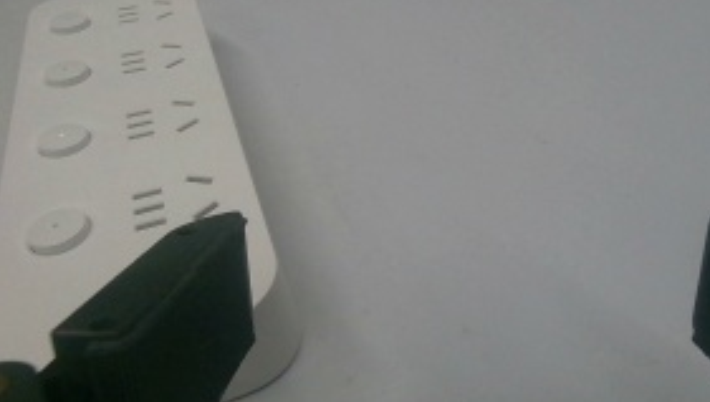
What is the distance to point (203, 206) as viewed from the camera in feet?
0.514

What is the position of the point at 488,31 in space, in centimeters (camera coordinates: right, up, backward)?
(7.2, 9.0, -28.6)

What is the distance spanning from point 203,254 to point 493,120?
17.4 cm

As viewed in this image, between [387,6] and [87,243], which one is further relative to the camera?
[387,6]

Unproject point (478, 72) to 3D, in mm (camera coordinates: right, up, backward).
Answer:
(60, 62, -258)

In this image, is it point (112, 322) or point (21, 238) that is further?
point (21, 238)

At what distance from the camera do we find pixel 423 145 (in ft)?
0.723

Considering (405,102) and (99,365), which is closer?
(99,365)

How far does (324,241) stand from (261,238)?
4.3 centimetres

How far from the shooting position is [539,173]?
8.06 inches

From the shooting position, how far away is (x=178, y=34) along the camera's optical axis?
0.752 feet

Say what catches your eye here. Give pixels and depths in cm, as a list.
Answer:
- strip (114, 140): 18.1 cm

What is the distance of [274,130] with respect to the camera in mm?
233

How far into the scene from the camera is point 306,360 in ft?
0.506

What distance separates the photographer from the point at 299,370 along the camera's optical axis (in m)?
0.152

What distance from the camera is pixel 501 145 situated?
218mm

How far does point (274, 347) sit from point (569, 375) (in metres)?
0.080

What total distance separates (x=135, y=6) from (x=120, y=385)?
22.6 cm
